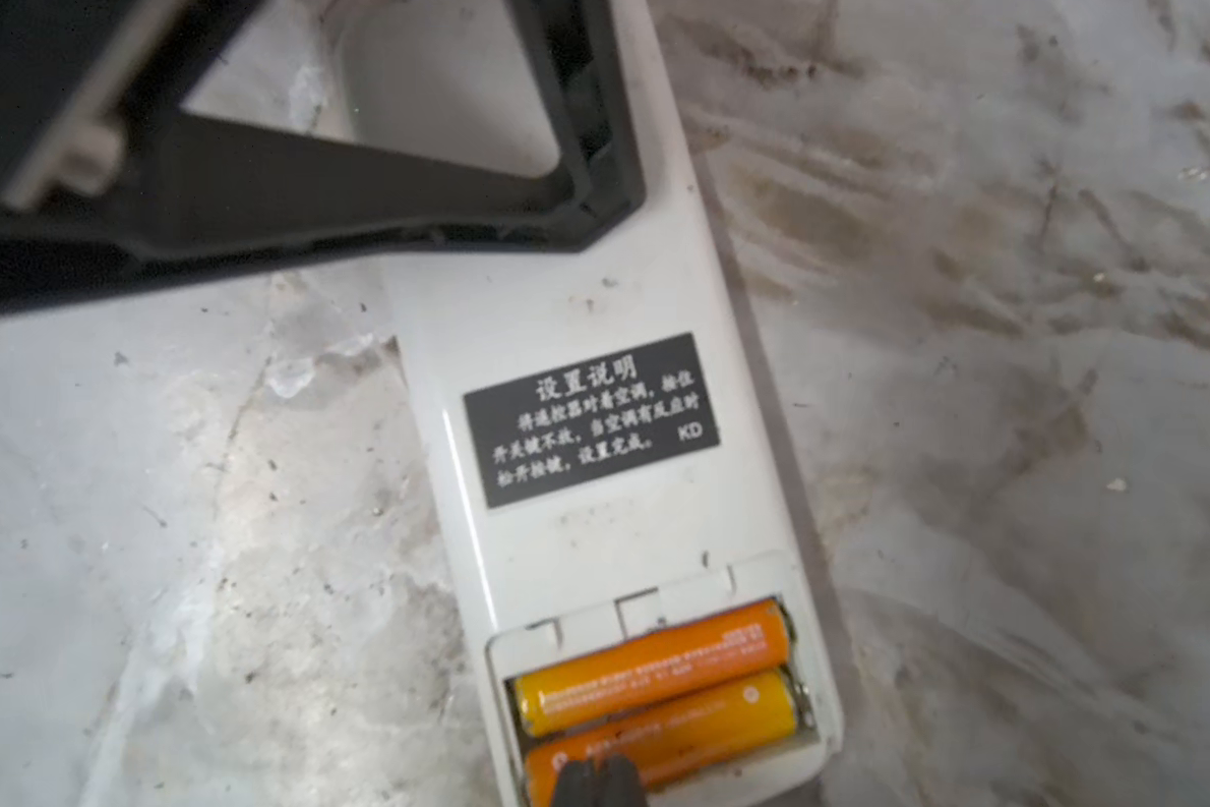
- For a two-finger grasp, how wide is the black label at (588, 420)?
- 16 millimeters
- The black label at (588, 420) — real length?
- 36 millimeters
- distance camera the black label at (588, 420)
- 105 millimeters
